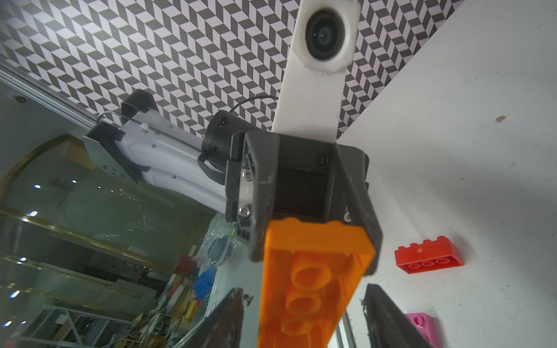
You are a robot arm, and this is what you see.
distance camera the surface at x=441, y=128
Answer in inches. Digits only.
12.5
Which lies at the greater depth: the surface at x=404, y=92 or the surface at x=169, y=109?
surface at x=169, y=109
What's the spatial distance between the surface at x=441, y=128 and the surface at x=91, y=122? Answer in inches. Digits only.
30.9
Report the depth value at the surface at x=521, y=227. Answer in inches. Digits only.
7.5
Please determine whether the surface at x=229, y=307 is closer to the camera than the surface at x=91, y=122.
yep
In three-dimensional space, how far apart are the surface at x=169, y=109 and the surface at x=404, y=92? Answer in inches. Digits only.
23.4
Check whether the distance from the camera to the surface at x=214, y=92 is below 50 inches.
yep
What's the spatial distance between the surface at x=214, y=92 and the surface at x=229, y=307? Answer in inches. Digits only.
21.7
